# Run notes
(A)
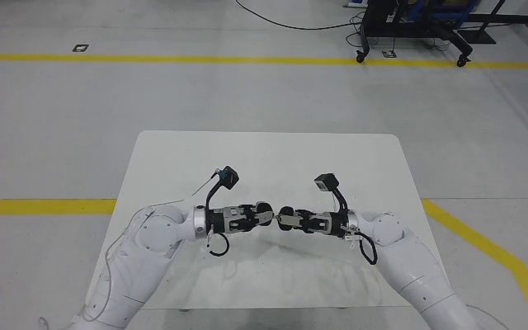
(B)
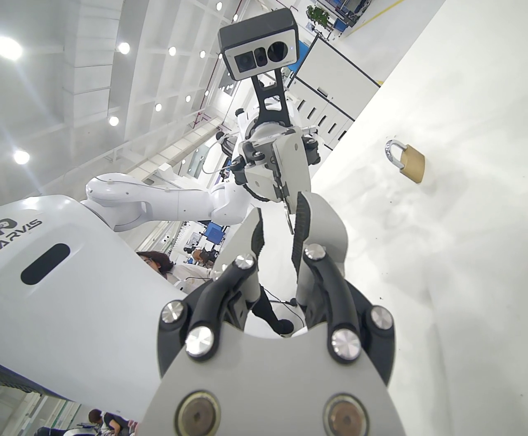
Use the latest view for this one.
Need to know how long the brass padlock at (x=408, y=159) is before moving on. Approximately 63 mm
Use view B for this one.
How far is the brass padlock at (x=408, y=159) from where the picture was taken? Approximately 252 mm
